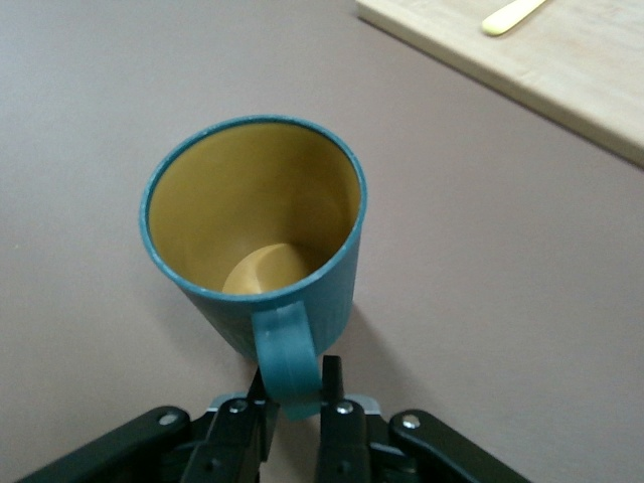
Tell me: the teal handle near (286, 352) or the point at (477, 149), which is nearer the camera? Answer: teal handle near (286, 352)
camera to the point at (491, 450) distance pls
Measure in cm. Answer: 19.6
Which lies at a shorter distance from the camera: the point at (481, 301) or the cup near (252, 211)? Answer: cup near (252, 211)
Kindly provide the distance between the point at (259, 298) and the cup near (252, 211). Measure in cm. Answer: 9.2
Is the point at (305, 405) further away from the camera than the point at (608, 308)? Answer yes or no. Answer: no
